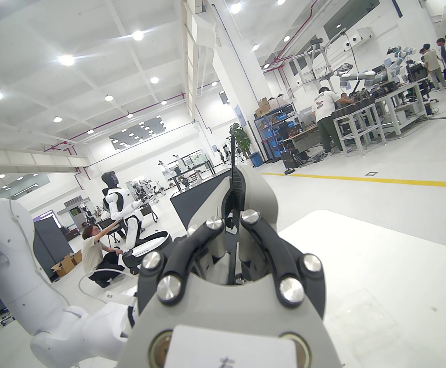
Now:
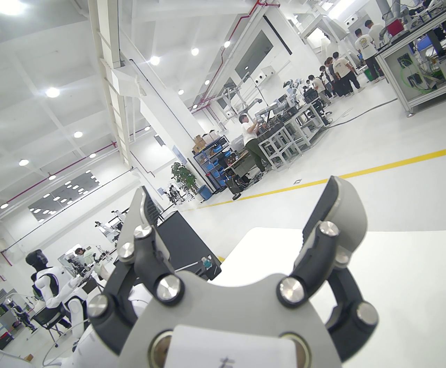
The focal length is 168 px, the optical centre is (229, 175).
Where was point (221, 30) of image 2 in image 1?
out of view
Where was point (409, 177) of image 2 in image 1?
out of view
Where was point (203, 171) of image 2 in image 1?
[260, 137]
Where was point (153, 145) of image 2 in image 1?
[217, 102]
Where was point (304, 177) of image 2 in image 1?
[382, 171]
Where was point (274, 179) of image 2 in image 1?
[339, 163]
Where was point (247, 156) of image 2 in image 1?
[313, 131]
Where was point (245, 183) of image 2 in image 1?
[303, 160]
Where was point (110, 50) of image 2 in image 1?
out of view
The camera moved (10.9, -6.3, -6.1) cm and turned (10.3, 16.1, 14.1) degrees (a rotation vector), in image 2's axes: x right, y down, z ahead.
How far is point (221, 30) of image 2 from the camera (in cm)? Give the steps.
In image 1: out of view, so can't triangulate
Depth ≈ 473.7 cm
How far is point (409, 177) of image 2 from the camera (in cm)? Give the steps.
In image 1: out of view, so can't triangulate
Depth ≈ 134.2 cm
